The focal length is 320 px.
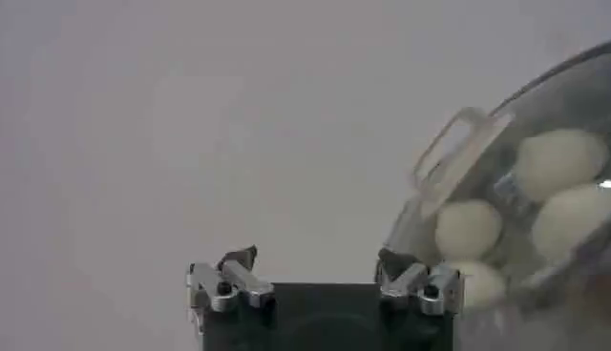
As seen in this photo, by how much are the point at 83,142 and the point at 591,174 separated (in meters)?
0.695

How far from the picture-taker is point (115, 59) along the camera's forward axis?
0.538 meters

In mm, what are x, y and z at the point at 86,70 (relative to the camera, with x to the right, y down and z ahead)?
(-374, -182, 539)

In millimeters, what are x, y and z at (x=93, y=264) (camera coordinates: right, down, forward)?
(-369, 156, 548)

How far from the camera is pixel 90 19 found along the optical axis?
0.537 m

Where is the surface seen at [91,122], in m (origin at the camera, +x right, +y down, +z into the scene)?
(-0.367, -0.092, 0.541)

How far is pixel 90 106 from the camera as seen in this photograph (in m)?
0.540

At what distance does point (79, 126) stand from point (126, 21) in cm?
19.8

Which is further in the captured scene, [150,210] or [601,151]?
[150,210]

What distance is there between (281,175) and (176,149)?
0.186 meters

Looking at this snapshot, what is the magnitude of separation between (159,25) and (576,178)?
614 millimetres

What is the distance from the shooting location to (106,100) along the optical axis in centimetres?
54.0

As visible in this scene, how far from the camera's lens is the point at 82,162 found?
21.39 inches

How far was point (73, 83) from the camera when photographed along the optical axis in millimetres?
539

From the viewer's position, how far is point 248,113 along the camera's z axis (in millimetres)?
534

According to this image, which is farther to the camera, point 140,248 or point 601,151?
point 140,248

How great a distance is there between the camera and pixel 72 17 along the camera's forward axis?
21.12 inches

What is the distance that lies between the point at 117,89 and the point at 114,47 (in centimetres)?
7.2

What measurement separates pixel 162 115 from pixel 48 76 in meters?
0.210

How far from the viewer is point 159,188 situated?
0.542 m
